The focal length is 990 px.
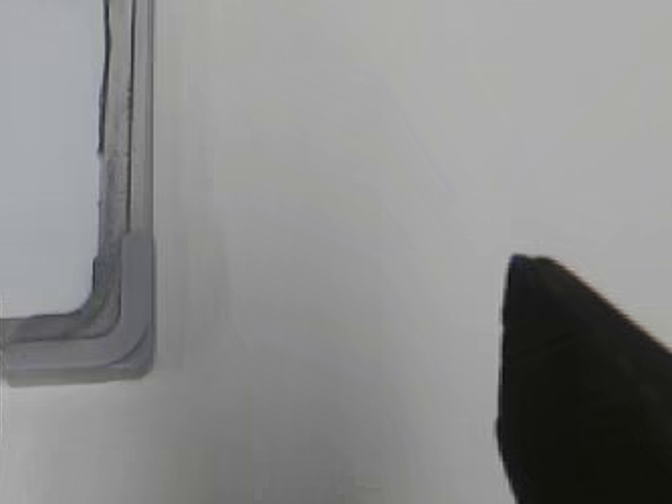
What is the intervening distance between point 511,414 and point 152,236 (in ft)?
0.800

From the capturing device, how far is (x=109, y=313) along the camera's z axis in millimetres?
330

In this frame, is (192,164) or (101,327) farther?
(192,164)

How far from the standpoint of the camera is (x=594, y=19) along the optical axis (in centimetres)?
42.3

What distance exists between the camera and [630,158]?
15.55 inches

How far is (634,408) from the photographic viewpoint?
3.59 inches

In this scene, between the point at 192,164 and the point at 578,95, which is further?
the point at 578,95

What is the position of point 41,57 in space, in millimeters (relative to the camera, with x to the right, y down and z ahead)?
(-116, -76, 376)

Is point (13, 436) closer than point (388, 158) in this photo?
Yes

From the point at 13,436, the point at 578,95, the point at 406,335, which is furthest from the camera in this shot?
the point at 578,95

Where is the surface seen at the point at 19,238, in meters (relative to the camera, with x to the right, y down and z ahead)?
(-0.111, -0.004, 0.344)

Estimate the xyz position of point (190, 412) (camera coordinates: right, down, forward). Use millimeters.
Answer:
(-48, 52, 333)

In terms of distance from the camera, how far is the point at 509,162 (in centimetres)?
38.8

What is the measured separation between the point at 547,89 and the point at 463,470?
15.8cm

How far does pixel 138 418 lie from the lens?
0.330 meters

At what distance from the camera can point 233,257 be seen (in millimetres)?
358

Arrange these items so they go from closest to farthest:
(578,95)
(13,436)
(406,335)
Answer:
(13,436) < (406,335) < (578,95)

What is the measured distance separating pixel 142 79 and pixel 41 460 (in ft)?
0.467

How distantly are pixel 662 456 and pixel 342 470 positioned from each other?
0.252m

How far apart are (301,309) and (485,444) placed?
7.4 cm

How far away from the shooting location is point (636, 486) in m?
0.092

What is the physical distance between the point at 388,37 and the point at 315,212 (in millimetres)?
89

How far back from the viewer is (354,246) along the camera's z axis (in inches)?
14.36
